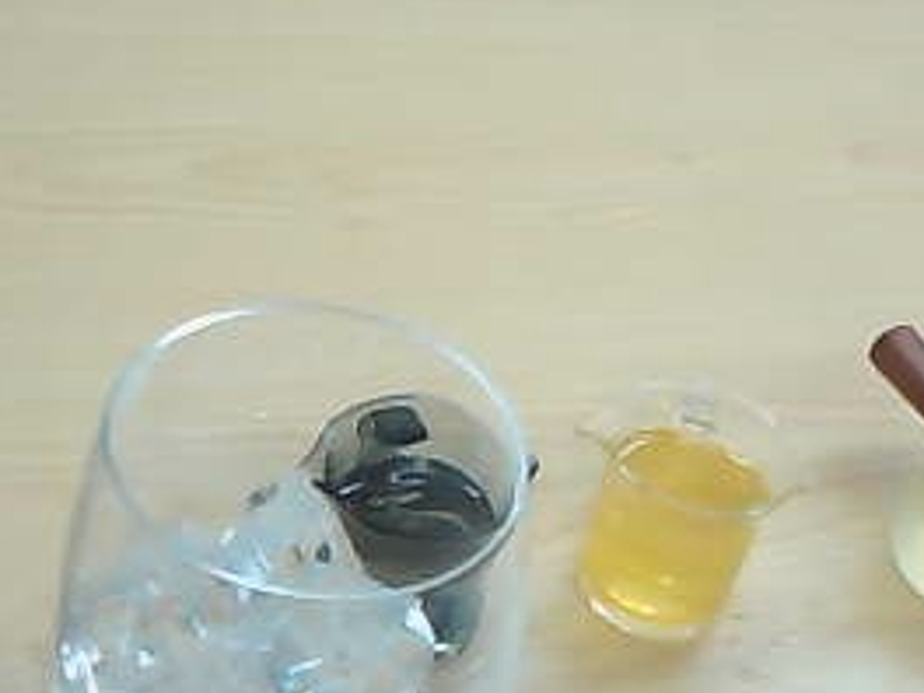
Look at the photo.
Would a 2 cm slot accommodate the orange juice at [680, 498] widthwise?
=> No
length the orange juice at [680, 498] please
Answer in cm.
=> Approximately 6.5 cm
